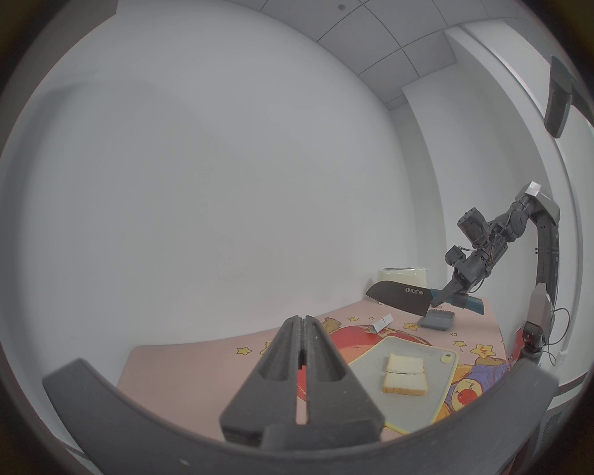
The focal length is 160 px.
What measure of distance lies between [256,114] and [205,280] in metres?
0.594

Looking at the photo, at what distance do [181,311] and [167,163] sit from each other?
15.31 inches

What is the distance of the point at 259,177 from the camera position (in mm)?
494

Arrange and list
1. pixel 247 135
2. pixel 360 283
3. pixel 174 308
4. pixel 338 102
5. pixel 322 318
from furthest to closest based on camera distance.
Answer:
pixel 338 102
pixel 360 283
pixel 322 318
pixel 247 135
pixel 174 308

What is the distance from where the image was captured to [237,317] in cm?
41.0

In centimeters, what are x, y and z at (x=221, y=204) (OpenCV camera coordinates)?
(-21.2, -9.0, 41.9)

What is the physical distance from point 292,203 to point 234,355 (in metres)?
0.484

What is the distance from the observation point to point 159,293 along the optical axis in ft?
0.995

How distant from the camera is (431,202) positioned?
127.9cm

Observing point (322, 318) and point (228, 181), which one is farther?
point (322, 318)

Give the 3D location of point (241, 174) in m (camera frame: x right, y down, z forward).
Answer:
(-0.170, -0.192, 0.461)

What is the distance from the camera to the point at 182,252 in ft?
1.148

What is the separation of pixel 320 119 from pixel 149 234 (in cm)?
87.3

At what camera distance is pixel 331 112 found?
0.792 meters

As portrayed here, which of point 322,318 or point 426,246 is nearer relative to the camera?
point 322,318

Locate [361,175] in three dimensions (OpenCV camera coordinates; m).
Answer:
(0.371, -0.353, 0.862)

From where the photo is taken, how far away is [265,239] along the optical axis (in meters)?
0.488

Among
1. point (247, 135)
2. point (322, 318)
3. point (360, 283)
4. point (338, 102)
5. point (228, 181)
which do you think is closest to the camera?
point (228, 181)

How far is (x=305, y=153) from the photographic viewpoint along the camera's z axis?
0.624 metres

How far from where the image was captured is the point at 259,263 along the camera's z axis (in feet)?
1.535

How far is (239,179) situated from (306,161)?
301 millimetres

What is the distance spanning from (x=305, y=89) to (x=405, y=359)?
1171 mm

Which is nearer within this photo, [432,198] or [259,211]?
[259,211]
